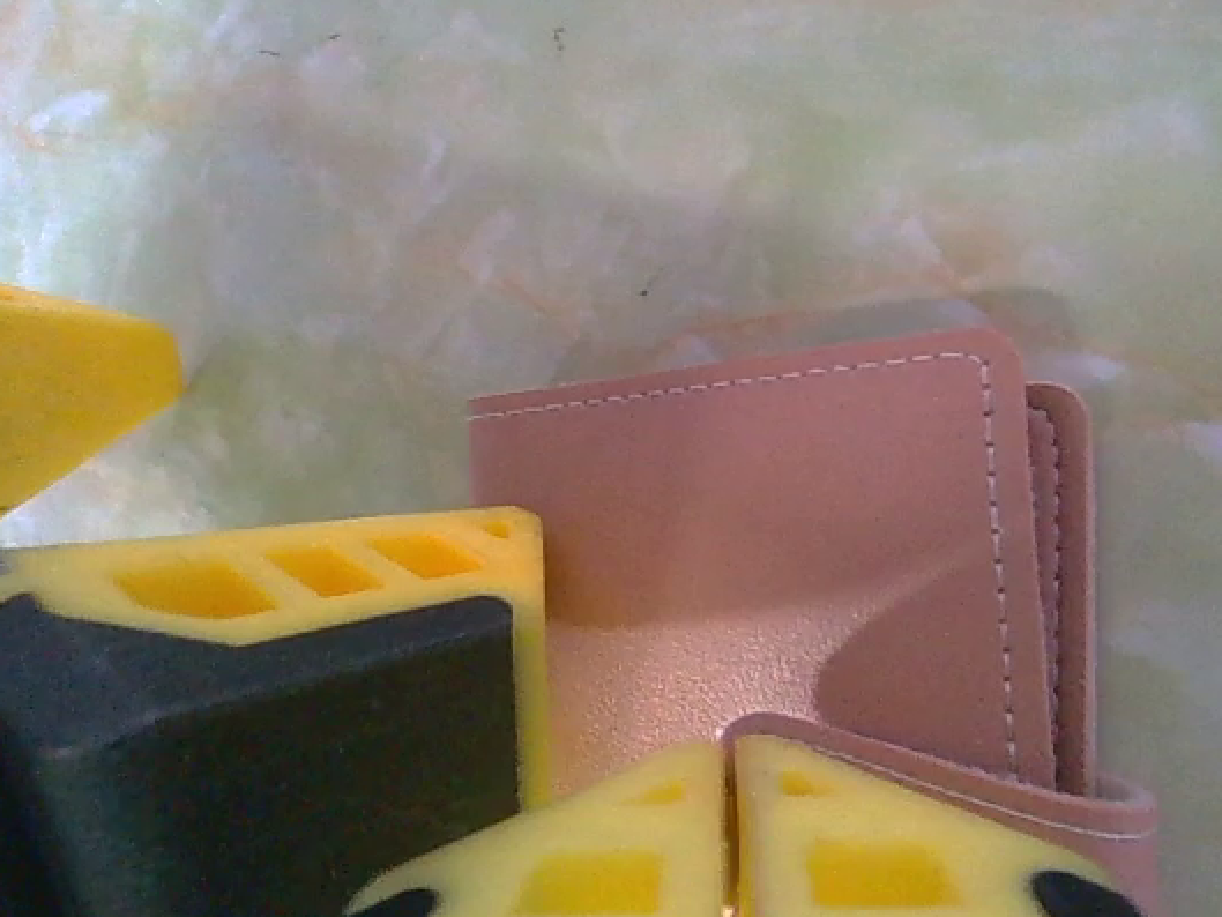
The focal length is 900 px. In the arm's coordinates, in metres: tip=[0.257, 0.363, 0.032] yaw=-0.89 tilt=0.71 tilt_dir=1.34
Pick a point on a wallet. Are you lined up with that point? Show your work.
Wallet: at (818, 546)
Going straight down, the gripper lands at: (809, 740)
Offset right in the picture ≈ 0.005 m
Offset up in the picture ≈ 0.024 m
Picture right, in the arm's axes = (cos(yaw), sin(yaw)) = (cos(-0.89), sin(-0.89)) = (0.629, -0.777)
Picture up, in the arm's axes = (-sin(yaw), cos(yaw)) = (0.777, 0.629)
Move = offset right × picture right + offset up × picture up = 0.005 × (0.629, -0.777) + 0.024 × (0.777, 0.629) = (0.022, 0.011) m
New position = tip + move = (0.257, 0.363) + (0.022, 0.011) = (0.279, 0.374) m
Distance to move = √(0.022² + 0.011²) = 0.025 m
Lined up (within 0.02 m)? 0.025 ≥ 0.02, so no
